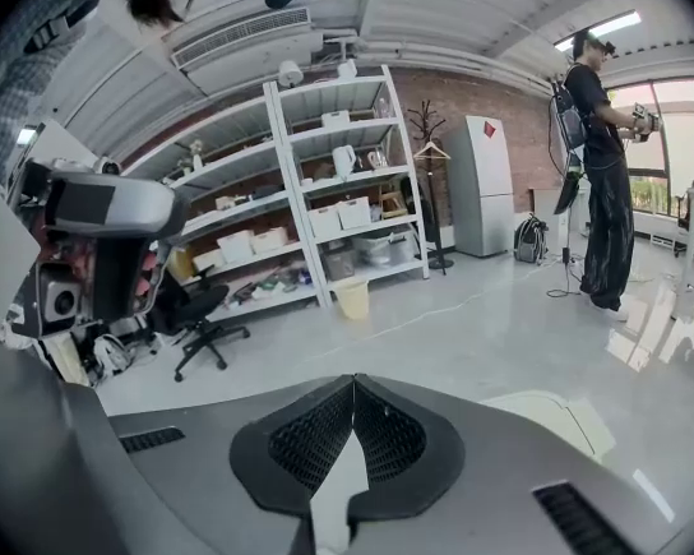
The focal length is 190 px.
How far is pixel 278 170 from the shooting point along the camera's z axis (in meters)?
1.892

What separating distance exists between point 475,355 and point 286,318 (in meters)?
1.462

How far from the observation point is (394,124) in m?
1.351

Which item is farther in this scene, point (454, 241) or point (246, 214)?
point (454, 241)

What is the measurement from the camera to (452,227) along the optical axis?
229.6cm

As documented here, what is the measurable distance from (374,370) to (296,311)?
1066 millimetres

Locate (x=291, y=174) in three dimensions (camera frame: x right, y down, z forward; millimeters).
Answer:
(-432, -803, 1384)

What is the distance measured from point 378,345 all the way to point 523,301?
40.65 inches

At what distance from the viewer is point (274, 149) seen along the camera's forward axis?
1381 mm

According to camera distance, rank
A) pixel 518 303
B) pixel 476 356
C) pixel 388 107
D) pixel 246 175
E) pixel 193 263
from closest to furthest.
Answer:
pixel 476 356 < pixel 518 303 < pixel 388 107 < pixel 193 263 < pixel 246 175

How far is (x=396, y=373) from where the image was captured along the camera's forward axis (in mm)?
826

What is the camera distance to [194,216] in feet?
6.204

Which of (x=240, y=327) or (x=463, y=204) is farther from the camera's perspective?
(x=463, y=204)

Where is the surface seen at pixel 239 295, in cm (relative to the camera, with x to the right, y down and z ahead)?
(-114.7, 18.4, 190.9)

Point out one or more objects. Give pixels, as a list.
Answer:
- bin [565, 420]

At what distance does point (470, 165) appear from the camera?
162.6 centimetres

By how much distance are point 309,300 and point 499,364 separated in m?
1.664

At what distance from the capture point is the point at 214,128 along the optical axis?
51.31 inches
